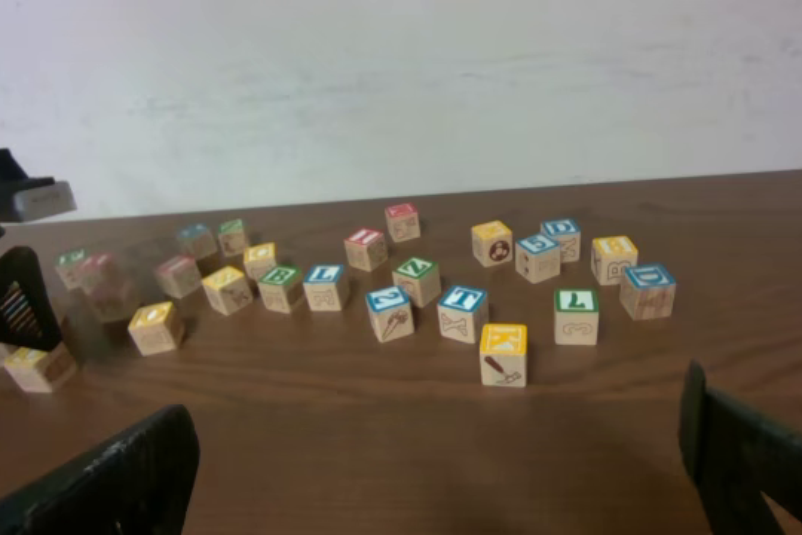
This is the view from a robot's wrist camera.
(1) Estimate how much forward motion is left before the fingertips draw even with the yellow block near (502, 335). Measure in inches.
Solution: Around 8.1 inches
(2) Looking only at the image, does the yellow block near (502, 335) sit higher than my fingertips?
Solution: Yes
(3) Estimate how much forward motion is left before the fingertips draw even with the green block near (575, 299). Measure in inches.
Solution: Around 9.3 inches
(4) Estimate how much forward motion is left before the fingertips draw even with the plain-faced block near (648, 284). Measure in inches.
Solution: Around 9.7 inches
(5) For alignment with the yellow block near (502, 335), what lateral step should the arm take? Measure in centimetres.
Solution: 4.9 centimetres to the right
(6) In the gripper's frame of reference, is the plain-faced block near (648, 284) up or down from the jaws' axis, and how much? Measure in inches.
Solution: 3.5 inches down
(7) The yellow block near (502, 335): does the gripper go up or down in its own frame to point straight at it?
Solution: Down
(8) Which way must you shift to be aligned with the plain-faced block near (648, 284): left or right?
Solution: Right
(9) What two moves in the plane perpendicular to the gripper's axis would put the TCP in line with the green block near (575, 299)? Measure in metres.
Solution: 0.106 metres to the right / 0.096 metres down
